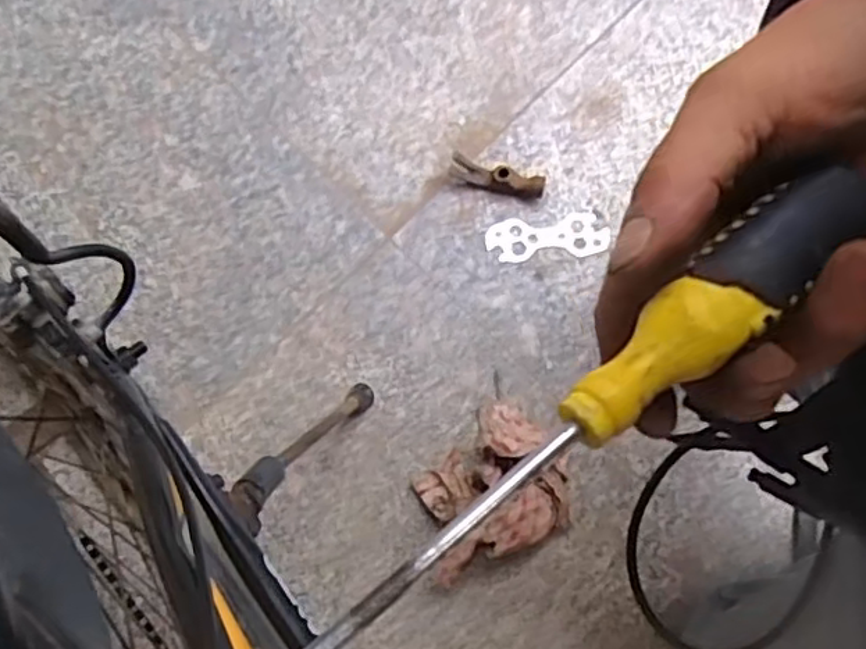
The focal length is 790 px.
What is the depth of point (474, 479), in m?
0.735
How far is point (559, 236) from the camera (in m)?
0.851
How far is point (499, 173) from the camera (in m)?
0.849
